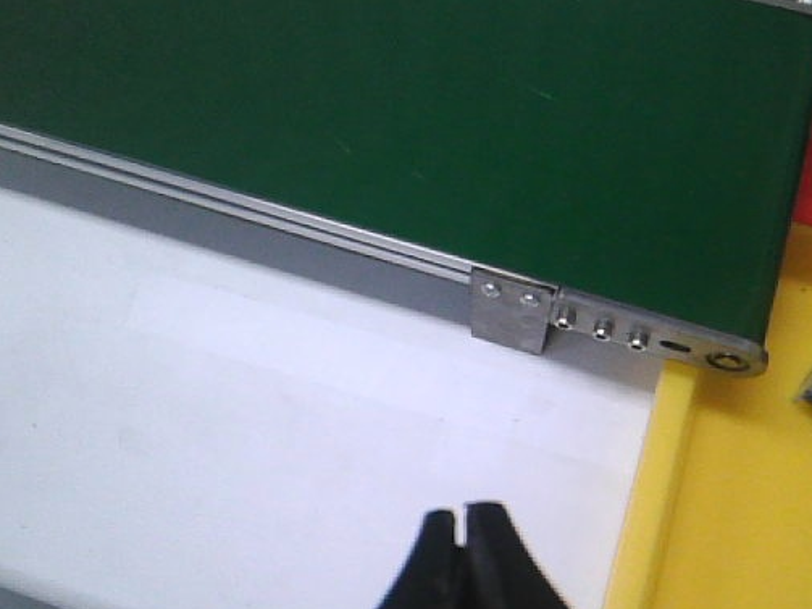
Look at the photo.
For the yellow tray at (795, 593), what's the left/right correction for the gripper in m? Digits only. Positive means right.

0.132

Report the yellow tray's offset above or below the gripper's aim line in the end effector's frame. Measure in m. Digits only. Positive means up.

-0.134

